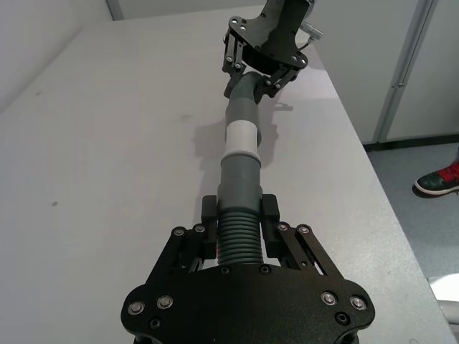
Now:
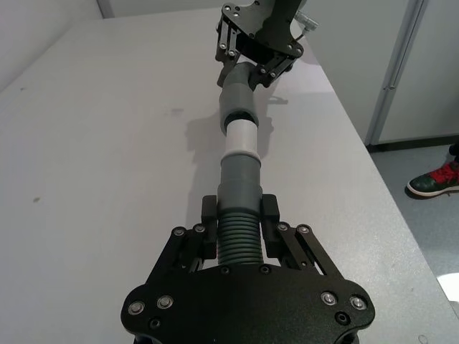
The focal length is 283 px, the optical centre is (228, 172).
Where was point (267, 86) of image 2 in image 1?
[272, 96]
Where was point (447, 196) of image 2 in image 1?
[455, 195]
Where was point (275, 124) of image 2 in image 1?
[280, 131]
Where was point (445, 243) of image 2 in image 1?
[452, 242]
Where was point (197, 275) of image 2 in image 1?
on the gripper
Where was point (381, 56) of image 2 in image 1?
[390, 54]
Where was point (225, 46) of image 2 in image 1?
[231, 59]
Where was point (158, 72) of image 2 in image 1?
[166, 76]
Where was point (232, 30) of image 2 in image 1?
[239, 43]
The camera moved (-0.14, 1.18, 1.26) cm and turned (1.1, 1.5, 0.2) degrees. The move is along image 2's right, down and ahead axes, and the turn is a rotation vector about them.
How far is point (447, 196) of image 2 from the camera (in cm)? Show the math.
Same point in image 1: (455, 195)
Lens distortion: small
With the camera's turn undone = (455, 195) rotated by (-1.1, -1.5, -0.2) degrees = (444, 199)
Disparity in x = 444 - 447 = -3 px, too small to triangulate
Depth: about 109.7 cm
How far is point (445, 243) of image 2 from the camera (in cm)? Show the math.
Same point in image 1: (452, 242)
Lens distortion: small
With the camera's turn undone = (452, 242) rotated by (-1.1, -1.5, -0.2) degrees = (441, 246)
Disparity in x = 441 - 445 = -4 px, too small to triangulate
Depth: about 96.5 cm
